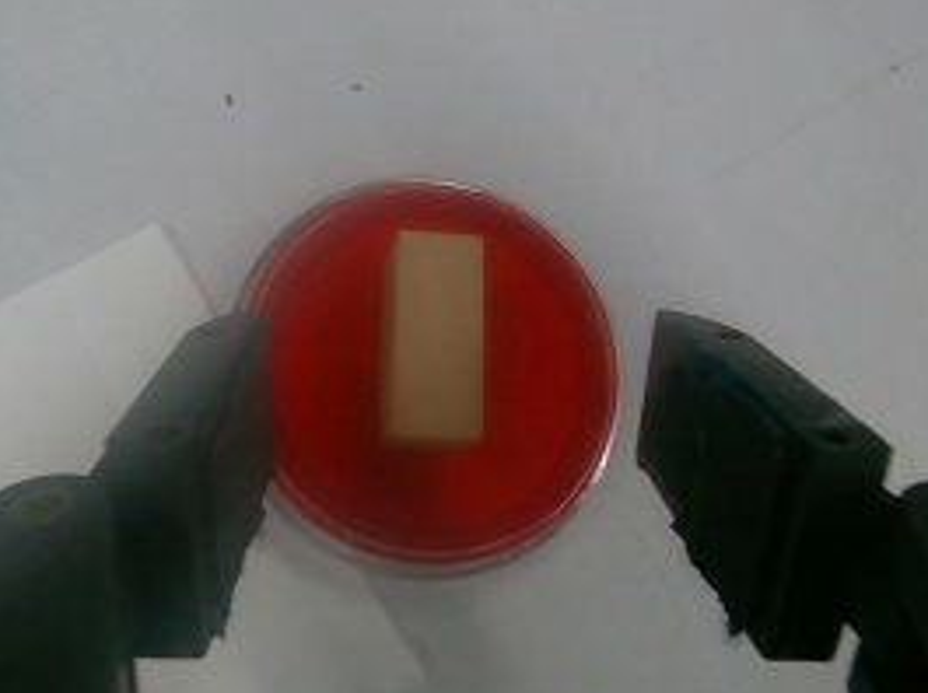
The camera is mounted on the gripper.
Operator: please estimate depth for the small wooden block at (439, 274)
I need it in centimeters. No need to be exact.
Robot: Somewhere near 13 cm.
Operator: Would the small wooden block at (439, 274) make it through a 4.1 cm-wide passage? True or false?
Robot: True.
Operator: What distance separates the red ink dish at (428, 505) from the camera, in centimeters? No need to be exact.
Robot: Approximately 14 cm.
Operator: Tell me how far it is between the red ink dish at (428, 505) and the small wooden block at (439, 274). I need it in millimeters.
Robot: 45 mm
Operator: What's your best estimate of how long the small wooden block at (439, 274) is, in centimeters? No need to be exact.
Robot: That's around 4 cm.
